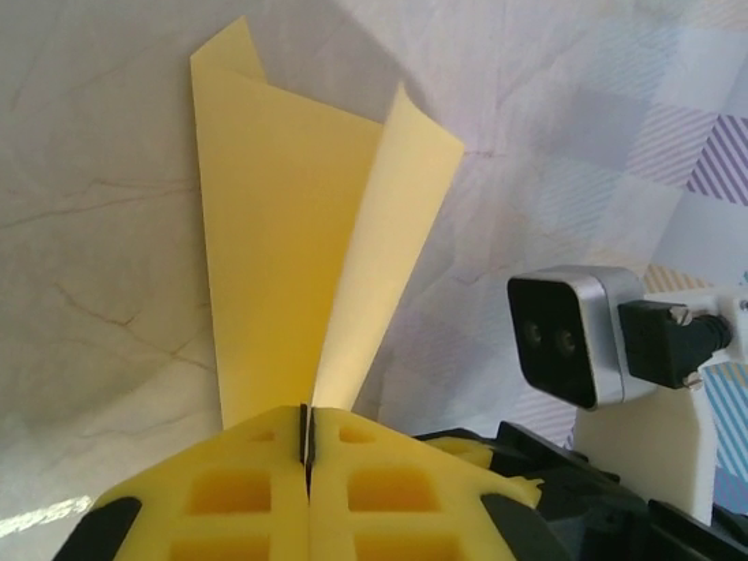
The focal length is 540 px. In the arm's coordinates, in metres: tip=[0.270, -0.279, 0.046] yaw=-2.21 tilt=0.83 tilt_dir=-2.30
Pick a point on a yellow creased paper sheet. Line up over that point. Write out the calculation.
Yellow creased paper sheet: at (284, 261)
Going straight down, the gripper lands at: (199, 357)
Error right in the picture ~ 0.022 m
Error up in the picture ~ 0.014 m
Picture right, in the arm's axes = (cos(yaw), sin(yaw)) = (cos(-2.21), sin(-2.21)) = (-0.597, -0.803)
Picture up, in the arm's axes = (-sin(yaw), cos(yaw)) = (0.803, -0.597)
Move = error right * picture right + error up * picture up = 0.022 * (-0.597, -0.803) + 0.014 * (0.803, -0.597) = (-0.002, -0.026) m
New position = tip + move = (0.270, -0.279) + (-0.002, -0.026) = (0.268, -0.305) m
Distance to move = sqrt((-0.002)**2 + (-0.026)**2) = 0.026 m
Already lined up (within 0.02 m)? 0.026 >= 0.02, so no
